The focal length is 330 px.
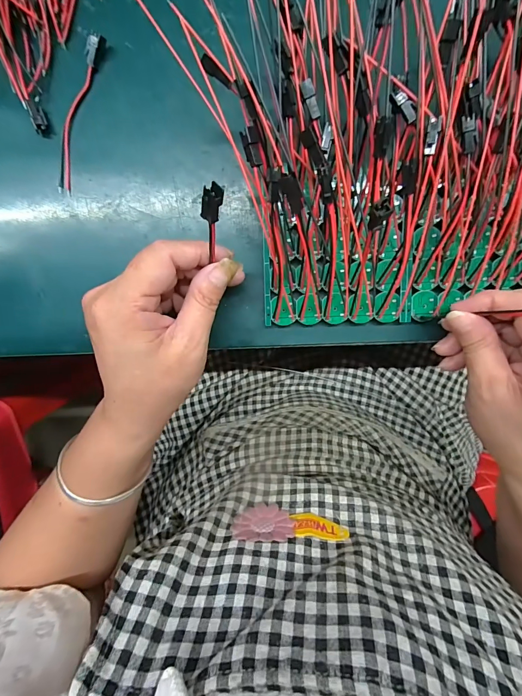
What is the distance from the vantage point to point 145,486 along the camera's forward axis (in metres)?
0.392

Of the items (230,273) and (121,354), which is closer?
(121,354)

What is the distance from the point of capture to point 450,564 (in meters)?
0.189

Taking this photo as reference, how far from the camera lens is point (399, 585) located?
6.91 inches

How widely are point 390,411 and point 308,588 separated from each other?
0.793 ft

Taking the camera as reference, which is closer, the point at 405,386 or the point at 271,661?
the point at 271,661

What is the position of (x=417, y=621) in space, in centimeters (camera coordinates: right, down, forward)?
(7.4, 12.9, 15.6)

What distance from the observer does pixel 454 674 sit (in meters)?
0.137

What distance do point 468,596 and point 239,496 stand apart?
14.0 centimetres

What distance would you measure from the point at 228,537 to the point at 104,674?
82 mm

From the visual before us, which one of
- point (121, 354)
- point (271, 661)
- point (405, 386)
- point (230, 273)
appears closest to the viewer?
point (271, 661)

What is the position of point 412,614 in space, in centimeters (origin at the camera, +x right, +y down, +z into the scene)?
(7.3, 12.8, 15.9)

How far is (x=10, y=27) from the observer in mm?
214

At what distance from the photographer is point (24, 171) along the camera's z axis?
0.766 feet

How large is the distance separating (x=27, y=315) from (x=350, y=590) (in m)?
0.274

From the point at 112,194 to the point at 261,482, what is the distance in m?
0.236

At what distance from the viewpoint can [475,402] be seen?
0.202 metres

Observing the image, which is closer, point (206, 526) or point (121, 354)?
point (121, 354)

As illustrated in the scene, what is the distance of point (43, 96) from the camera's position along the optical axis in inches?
8.85

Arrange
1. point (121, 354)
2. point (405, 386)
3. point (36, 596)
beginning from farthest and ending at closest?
point (405, 386)
point (36, 596)
point (121, 354)

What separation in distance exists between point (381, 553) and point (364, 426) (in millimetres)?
150

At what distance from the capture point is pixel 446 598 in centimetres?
17.6

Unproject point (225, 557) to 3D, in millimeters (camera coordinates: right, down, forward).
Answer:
(-20, 120, 189)
